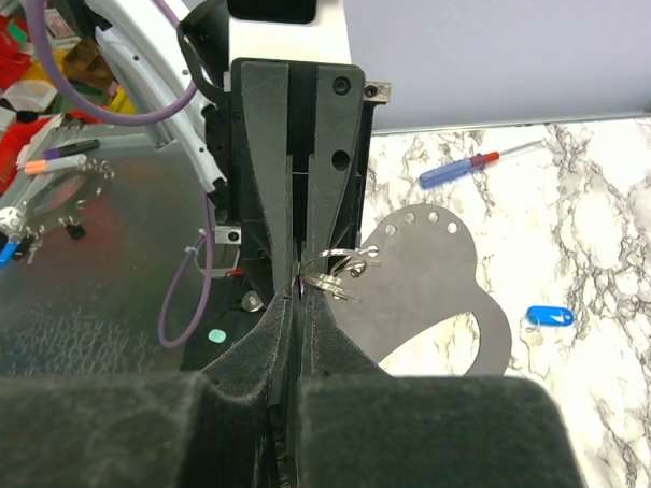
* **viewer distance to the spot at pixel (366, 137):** 21.4 cm
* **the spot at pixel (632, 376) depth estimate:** 41.6 cm
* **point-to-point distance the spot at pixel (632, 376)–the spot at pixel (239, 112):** 45.6 cm
